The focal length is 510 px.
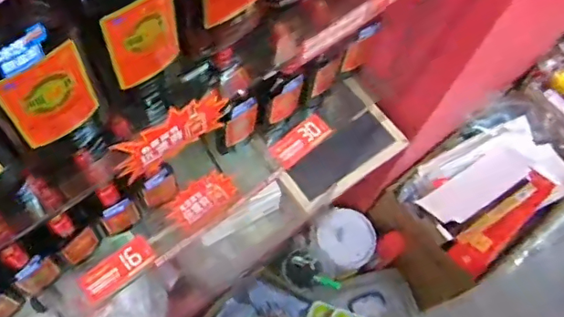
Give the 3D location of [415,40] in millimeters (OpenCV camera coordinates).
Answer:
(227, -203, 886)

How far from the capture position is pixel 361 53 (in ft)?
3.093

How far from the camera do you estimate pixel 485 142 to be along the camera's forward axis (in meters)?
1.504

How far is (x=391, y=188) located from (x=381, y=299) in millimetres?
331

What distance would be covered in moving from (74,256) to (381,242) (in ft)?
3.030

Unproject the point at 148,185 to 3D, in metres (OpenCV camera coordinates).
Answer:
(-0.201, 0.040, 0.745)

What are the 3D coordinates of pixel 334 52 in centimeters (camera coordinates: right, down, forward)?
(9.5, -19.6, 94.2)

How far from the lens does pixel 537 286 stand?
149.6 centimetres

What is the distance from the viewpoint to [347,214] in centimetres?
141.5

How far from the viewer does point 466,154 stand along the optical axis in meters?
1.534

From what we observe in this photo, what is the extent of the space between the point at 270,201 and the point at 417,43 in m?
0.391

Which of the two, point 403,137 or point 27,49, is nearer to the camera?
point 27,49

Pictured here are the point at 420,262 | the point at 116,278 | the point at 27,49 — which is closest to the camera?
the point at 27,49

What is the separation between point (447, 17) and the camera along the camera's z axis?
0.829m

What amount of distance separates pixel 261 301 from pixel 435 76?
0.675 m

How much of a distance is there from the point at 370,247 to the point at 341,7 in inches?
32.20

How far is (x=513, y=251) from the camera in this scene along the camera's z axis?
1518 mm

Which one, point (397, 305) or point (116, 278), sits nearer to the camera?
point (116, 278)

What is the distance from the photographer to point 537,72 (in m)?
1.471

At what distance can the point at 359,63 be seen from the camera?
0.958m

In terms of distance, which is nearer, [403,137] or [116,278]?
[116,278]

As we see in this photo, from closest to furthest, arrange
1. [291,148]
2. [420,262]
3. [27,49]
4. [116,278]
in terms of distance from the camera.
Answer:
[27,49] < [116,278] < [291,148] < [420,262]

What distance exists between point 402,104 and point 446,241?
0.492 meters
